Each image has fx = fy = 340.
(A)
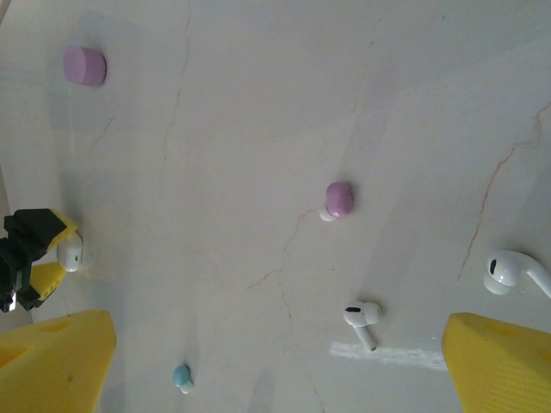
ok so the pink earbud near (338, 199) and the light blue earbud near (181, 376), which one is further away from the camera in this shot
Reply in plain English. Of the pink earbud near (338, 199) and the light blue earbud near (181, 376), the camera is farther from the light blue earbud.
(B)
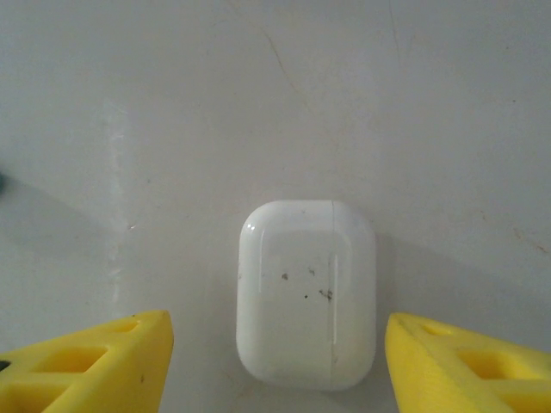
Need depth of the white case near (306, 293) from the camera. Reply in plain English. Looking through the camera, the white case near (306, 293) is about 10.4 cm away.
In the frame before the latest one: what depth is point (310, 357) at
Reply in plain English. Along the camera's viewing axis, point (310, 357) is 24.6 cm out.
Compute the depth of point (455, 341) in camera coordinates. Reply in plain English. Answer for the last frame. The distance from the camera to point (455, 341) is 7.2 cm.
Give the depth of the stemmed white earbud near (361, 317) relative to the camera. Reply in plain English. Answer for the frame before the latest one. Looking through the camera, the stemmed white earbud near (361, 317) is about 20.7 cm away.
